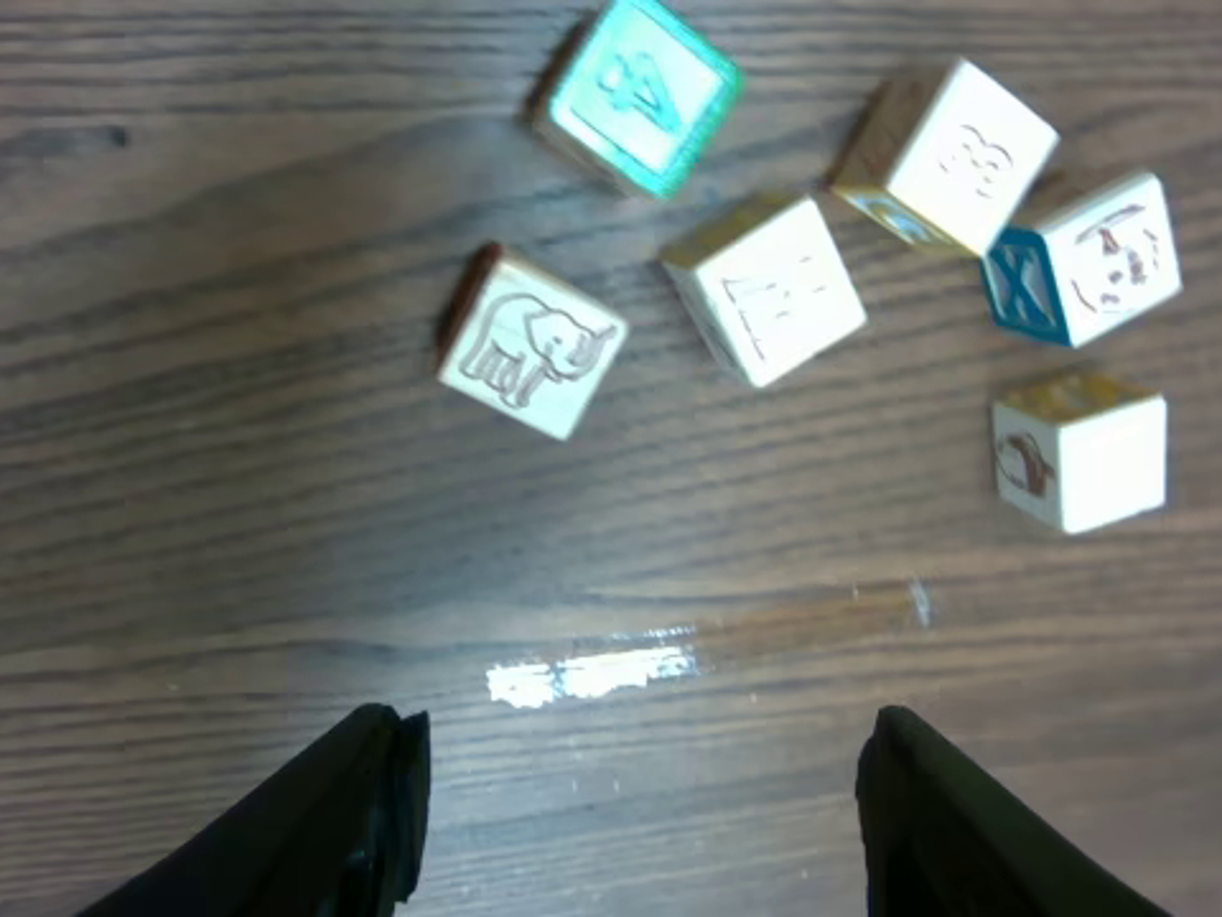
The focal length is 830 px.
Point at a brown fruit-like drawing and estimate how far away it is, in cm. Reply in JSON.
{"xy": [1024, 467], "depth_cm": 22.4}
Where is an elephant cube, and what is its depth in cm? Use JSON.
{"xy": [955, 143], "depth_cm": 17.5}
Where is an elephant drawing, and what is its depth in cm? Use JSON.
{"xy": [538, 347], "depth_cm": 17.3}
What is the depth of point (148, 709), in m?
0.211
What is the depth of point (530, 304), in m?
0.170
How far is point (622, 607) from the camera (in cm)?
23.0
